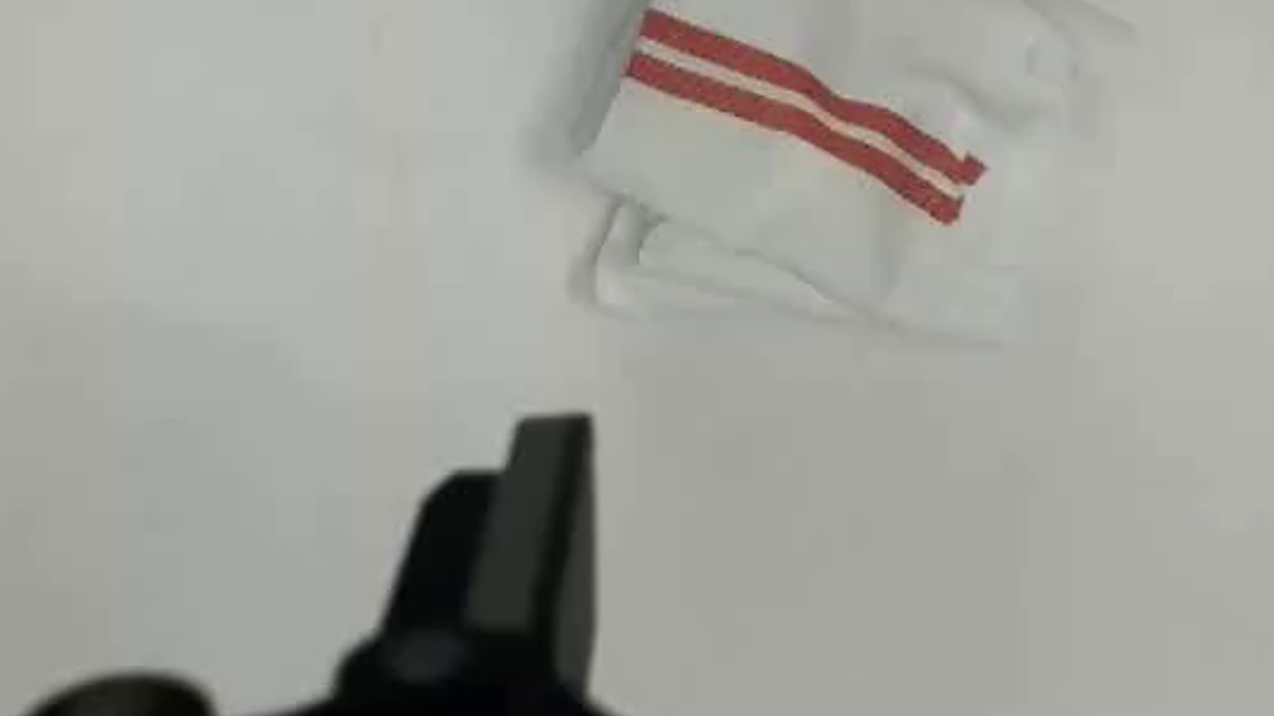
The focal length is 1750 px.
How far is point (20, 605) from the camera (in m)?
0.72
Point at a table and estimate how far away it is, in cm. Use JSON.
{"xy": [46, 215], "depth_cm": 64.1}
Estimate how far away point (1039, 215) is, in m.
0.63
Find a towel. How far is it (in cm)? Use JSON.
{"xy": [781, 168], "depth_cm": 61.9}
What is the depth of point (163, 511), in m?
0.70
